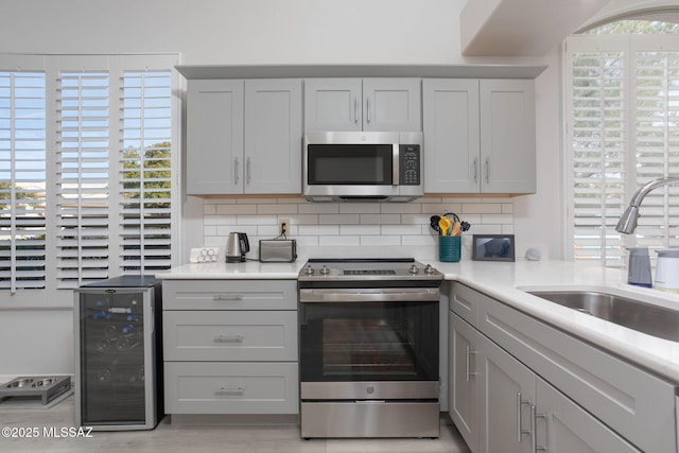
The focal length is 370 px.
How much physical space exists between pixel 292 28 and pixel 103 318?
2.21 metres

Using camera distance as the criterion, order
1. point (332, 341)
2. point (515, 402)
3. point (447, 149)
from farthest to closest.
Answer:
point (447, 149), point (332, 341), point (515, 402)

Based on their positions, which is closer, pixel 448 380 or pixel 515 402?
pixel 515 402

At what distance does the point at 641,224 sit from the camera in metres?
2.50

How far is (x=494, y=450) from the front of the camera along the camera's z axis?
1428 mm

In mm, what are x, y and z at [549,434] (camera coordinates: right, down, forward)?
(617, 612, 1075)

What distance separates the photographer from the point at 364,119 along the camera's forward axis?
89.3 inches

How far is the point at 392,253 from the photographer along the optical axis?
2.56m

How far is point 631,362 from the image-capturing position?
77 centimetres

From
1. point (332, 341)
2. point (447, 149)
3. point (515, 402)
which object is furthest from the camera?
point (447, 149)

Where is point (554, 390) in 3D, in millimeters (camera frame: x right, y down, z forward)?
(612, 468, 1040)

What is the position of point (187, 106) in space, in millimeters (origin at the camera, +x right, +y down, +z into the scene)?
(-968, -762, 2322)

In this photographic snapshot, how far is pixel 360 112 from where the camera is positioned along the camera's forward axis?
89.1 inches

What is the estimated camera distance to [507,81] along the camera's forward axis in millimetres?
2289

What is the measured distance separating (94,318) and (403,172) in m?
1.94

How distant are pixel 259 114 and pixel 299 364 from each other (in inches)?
58.9

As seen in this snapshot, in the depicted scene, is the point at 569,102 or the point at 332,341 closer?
the point at 332,341

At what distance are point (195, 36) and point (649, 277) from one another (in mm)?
2959

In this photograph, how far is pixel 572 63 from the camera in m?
2.54

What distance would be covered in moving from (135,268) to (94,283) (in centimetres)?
45

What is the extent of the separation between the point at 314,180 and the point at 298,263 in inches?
22.8

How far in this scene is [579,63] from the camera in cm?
254
